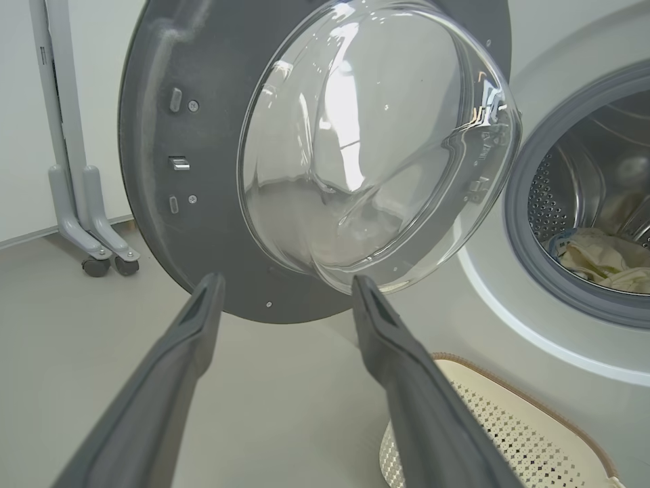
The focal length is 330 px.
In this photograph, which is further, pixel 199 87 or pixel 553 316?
pixel 553 316

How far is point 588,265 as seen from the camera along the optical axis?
70.2 centimetres

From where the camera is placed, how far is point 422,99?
1.037 feet

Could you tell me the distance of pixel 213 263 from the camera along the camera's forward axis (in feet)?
1.018

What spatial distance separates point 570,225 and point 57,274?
1.257m

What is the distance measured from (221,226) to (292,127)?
109 mm

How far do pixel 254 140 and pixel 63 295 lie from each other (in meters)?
0.781

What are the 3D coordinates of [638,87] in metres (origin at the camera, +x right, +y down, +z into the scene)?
(0.362, -0.180, 0.394)

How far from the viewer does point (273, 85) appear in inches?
10.28

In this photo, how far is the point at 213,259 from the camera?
1.012 feet

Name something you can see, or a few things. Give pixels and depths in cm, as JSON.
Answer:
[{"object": "wheeled stand", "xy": [78, 170], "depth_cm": 75.1}]

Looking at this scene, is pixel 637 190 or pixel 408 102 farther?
pixel 637 190

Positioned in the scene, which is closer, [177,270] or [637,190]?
[177,270]

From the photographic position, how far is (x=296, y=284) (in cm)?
38.9

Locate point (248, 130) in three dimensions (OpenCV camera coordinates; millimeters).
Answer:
(-64, -95, 267)

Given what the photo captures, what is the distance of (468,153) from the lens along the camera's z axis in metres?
0.368

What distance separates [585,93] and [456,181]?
21.1 centimetres

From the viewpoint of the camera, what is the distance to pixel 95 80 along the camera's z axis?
0.685 m
